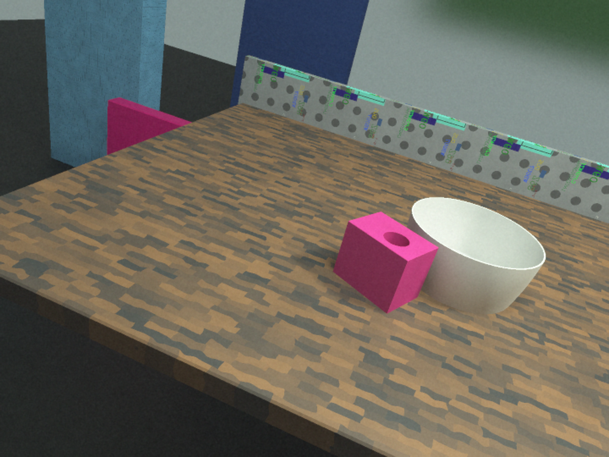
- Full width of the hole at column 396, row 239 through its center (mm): 32
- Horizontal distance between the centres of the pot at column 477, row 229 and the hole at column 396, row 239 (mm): 137
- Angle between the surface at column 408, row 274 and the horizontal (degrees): 90
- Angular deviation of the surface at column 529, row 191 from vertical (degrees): 1
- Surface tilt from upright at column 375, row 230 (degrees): 90
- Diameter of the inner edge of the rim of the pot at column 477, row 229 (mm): 172
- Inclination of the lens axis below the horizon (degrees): 29
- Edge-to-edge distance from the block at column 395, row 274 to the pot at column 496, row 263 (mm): 7
